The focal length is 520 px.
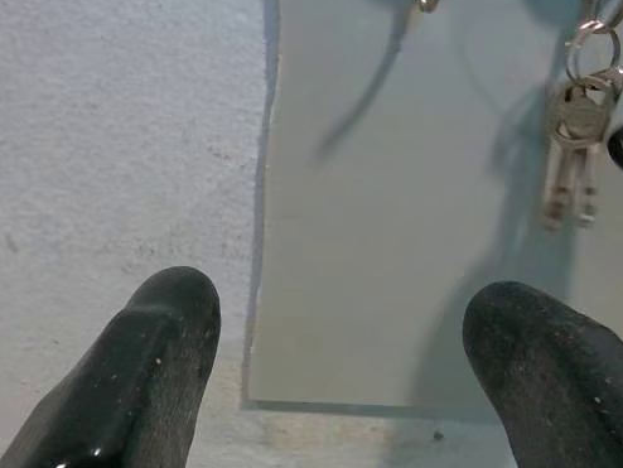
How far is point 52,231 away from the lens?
0.673ft

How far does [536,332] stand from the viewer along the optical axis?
81mm

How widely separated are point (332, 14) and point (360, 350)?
0.446 feet

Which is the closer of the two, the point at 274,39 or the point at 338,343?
the point at 274,39

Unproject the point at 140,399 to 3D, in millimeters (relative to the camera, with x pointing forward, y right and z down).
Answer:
(62, -21, 20)

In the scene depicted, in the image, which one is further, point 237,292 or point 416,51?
point 237,292

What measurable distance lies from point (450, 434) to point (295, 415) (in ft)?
0.252

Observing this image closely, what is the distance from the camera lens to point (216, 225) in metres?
0.208

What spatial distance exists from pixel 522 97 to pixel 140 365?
0.579ft

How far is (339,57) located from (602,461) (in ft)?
0.518

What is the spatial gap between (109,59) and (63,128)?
0.031 meters

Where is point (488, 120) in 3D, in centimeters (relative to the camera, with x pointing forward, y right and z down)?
(19.8, 6.6, -4.2)

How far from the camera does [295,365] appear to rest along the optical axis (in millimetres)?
230

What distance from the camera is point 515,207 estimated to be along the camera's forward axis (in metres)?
0.209

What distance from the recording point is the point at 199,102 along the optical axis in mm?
194

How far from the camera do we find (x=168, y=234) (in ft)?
0.684

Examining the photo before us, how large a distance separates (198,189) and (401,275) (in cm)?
9.0

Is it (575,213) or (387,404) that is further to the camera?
(387,404)

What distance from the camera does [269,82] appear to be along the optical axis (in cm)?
19.2

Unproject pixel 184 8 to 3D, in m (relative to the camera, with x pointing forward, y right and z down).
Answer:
(0.184, -0.044, -0.078)

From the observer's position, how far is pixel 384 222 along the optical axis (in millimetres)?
209
